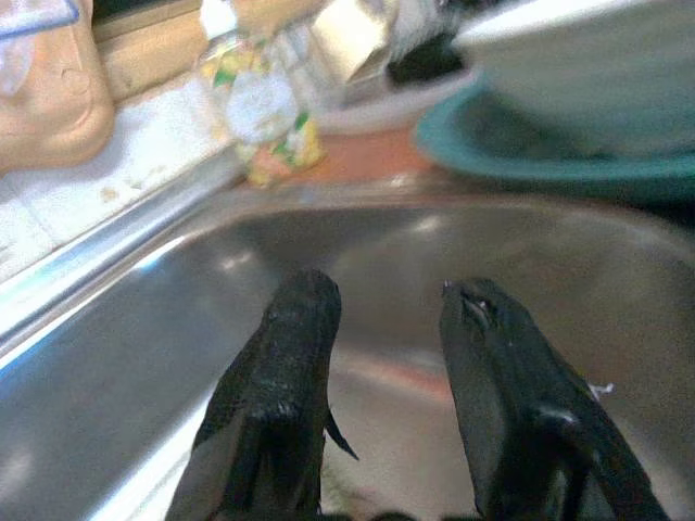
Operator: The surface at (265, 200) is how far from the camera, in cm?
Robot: 37.1 centimetres
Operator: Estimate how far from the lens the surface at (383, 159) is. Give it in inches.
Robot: 14.2 inches
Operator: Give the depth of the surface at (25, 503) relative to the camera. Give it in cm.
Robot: 29.7 centimetres
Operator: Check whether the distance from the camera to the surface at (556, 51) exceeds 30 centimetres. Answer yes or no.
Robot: no
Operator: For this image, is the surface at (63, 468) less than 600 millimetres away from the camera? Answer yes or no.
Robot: yes
